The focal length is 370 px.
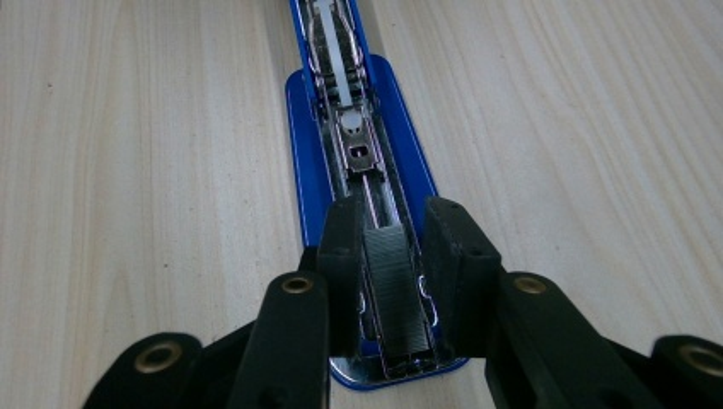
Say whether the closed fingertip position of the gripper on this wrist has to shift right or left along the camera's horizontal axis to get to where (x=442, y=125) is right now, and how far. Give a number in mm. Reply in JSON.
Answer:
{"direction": "right", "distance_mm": 27}

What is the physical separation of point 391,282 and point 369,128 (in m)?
0.06

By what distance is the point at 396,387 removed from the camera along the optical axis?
135 mm

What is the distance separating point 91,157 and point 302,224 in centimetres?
10.8

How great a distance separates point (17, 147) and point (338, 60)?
0.16m

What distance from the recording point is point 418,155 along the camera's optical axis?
15.2 centimetres

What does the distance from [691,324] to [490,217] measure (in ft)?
0.27

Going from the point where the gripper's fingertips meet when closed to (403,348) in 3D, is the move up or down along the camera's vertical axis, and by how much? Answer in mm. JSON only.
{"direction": "down", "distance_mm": 33}

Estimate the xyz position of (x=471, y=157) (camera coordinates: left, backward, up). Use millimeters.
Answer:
(-48, -160, 20)

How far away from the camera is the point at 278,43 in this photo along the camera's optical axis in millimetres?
182

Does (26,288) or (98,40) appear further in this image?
(98,40)

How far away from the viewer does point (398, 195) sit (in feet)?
0.40

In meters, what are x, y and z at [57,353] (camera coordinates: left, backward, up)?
(0.120, -0.145, -0.059)

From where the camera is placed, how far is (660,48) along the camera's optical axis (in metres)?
0.17

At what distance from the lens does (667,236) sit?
14.6 centimetres

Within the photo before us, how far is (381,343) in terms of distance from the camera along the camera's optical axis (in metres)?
0.10

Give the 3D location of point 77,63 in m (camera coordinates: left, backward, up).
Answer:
(0.143, -0.185, 0.071)

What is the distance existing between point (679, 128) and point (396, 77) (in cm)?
12.5

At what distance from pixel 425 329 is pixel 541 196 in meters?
0.09

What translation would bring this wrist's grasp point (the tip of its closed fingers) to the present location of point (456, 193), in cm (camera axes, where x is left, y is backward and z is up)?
(-3.1, -4.3, 1.1)

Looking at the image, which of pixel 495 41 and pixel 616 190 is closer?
pixel 616 190

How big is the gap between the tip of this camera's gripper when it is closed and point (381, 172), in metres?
0.02

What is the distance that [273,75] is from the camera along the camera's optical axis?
6.96 inches

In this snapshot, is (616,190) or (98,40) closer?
(616,190)

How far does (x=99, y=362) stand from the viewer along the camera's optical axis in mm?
143
